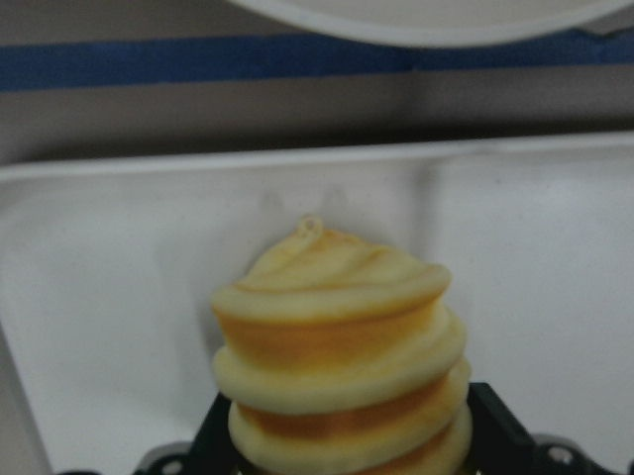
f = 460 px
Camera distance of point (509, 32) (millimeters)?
about 90 millimeters
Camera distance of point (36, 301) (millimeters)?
about 125 millimeters
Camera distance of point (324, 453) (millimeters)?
about 103 millimeters
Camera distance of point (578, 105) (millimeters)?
about 124 millimeters
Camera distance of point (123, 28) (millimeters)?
about 105 millimeters
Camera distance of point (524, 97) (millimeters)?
about 122 millimeters
